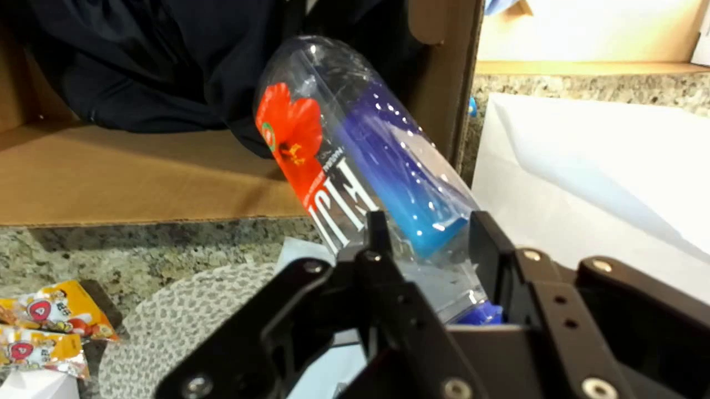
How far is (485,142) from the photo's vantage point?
0.486m

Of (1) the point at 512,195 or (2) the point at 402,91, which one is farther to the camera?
(1) the point at 512,195

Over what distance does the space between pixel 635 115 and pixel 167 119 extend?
0.487 m

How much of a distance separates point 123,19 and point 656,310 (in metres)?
0.367

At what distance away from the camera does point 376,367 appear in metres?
0.086

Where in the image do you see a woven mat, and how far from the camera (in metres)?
(182, 327), 0.463 metres

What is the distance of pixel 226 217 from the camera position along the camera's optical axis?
0.254 m

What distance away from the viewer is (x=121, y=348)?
0.464 m

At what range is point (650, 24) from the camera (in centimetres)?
50.4

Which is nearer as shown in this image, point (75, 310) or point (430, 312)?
point (430, 312)

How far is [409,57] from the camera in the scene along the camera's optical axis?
11.74 inches

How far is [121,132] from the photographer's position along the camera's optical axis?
0.419 m

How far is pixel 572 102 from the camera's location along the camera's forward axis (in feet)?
1.549

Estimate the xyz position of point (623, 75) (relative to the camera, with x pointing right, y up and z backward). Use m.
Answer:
(0.320, 0.151, -0.490)

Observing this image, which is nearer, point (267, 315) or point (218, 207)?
point (267, 315)

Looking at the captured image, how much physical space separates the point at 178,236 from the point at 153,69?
0.166 metres

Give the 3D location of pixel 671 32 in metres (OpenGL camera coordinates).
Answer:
(0.395, 0.212, -0.513)

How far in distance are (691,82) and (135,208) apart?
0.682 meters
